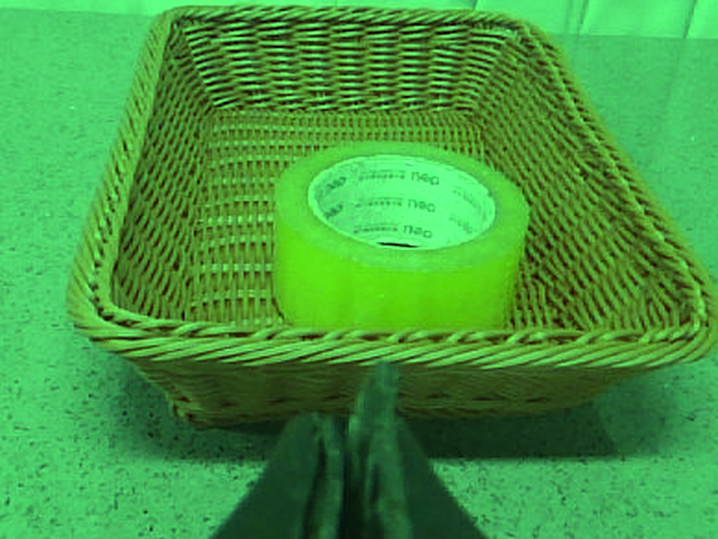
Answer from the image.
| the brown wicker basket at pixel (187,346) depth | 298 millimetres |
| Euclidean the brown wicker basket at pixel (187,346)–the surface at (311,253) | 81 millimetres |
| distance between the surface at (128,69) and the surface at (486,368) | 439 millimetres |
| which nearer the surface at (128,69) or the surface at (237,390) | The surface at (237,390) |
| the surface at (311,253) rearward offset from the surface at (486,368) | 52 millimetres |
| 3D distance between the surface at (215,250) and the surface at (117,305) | 129 millimetres |
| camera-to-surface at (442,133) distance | 573 millimetres |
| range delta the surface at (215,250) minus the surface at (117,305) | 126 millimetres |
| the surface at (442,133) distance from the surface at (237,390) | 291 millimetres |
